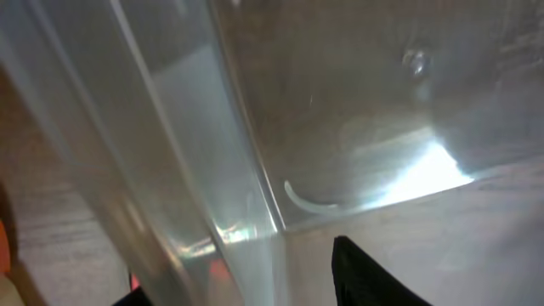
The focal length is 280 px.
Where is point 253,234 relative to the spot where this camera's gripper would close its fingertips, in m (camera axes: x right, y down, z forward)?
(-0.011, 0.015, 0.072)

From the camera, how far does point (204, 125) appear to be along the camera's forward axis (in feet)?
0.442

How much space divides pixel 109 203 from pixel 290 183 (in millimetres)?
98

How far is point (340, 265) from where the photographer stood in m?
0.085

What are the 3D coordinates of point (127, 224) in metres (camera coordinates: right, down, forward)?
(-0.082, 0.040, 0.154)

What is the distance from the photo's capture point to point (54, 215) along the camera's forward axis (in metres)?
0.146

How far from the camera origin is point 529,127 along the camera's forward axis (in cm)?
15.6

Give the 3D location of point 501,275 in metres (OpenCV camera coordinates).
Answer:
(0.177, 0.095, 0.212)

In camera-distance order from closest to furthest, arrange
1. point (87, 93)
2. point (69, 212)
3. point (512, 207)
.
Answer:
point (87, 93)
point (69, 212)
point (512, 207)

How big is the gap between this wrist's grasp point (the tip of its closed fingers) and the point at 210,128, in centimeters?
6.8

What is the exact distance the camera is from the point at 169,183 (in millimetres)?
146

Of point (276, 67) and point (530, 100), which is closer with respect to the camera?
point (276, 67)

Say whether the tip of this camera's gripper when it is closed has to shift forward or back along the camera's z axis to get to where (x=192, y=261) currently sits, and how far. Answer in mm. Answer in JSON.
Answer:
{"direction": "back", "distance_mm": 18}

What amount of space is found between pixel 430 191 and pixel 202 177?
0.446 ft

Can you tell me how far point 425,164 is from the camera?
0.521ft

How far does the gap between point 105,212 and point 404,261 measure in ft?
0.633

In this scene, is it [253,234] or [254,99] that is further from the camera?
[253,234]

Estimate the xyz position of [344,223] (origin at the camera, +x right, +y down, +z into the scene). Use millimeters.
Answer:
(45, 44, 171)

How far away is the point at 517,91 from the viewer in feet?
0.477

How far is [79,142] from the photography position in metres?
0.131

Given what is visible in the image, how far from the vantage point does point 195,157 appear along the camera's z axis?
142 mm

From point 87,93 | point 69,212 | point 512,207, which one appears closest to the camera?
point 87,93

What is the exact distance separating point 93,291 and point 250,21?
185 millimetres

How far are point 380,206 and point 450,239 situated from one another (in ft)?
0.214

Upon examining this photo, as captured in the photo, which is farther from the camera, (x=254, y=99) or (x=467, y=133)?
(x=467, y=133)

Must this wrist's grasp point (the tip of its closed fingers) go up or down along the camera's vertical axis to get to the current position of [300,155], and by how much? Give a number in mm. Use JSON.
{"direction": "up", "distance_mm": 33}

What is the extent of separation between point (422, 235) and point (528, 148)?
8.0cm
